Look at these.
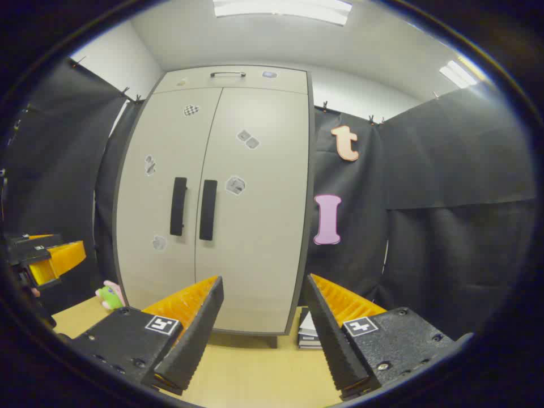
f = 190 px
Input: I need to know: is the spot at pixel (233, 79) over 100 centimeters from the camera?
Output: no
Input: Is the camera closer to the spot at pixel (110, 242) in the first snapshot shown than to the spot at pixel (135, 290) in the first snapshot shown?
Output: no
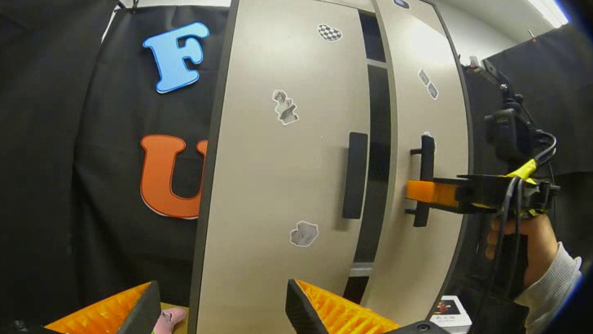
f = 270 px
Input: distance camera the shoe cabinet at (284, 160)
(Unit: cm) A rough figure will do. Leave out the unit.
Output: 38
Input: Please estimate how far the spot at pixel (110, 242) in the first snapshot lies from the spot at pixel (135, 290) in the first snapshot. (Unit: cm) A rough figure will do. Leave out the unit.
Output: 69
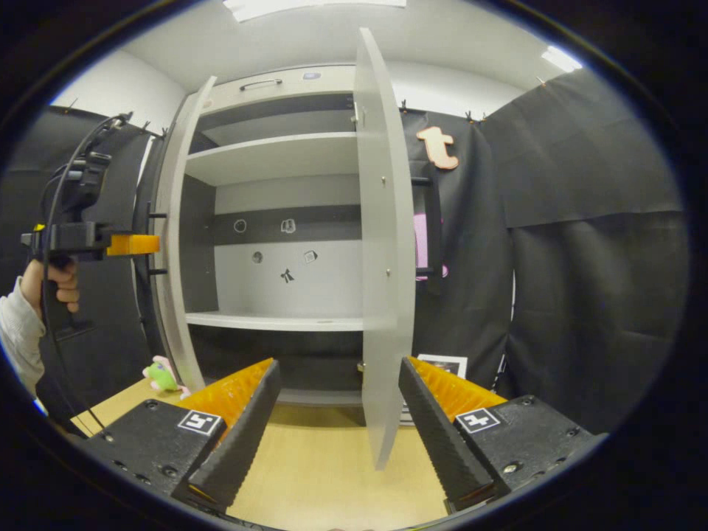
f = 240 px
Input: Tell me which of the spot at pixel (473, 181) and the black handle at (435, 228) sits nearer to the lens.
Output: black handle at (435, 228)
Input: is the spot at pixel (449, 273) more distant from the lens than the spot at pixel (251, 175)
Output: yes
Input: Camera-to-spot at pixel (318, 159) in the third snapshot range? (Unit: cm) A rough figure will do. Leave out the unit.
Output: 55
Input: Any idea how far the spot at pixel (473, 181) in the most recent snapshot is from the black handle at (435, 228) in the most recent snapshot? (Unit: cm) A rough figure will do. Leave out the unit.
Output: 99
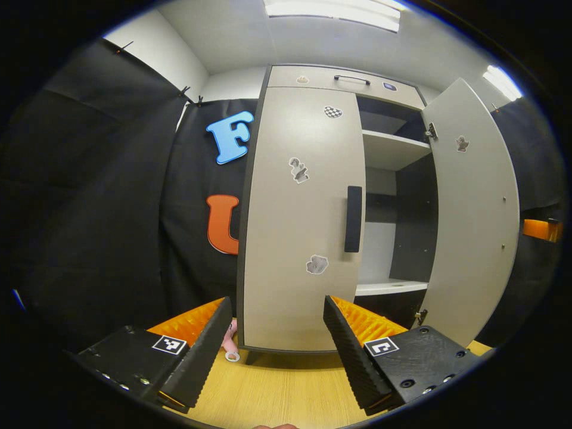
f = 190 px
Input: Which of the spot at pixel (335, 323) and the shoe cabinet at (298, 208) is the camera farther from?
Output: shoe cabinet at (298, 208)
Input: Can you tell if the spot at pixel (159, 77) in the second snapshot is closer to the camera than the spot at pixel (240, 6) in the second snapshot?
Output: no
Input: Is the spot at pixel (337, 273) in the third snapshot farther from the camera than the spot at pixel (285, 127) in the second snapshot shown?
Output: yes
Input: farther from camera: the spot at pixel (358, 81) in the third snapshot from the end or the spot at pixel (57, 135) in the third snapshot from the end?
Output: spot at pixel (57, 135) in the third snapshot from the end
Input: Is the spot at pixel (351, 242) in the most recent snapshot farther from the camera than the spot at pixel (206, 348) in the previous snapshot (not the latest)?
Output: no
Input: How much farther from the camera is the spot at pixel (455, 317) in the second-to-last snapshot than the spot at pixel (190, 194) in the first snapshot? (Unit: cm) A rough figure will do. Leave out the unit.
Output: 60
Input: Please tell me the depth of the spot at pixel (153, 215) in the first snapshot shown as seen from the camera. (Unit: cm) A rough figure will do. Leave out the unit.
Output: 39
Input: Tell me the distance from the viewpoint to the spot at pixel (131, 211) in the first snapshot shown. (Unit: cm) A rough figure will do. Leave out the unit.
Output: 38
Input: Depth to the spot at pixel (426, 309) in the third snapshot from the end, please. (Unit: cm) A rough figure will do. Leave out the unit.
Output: 42
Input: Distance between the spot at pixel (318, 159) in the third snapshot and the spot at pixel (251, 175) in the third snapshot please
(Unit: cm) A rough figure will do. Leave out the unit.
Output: 22
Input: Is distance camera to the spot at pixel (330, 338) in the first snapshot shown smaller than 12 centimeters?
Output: yes
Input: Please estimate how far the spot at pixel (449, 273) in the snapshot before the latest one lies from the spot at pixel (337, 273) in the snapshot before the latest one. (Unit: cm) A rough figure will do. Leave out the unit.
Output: 55
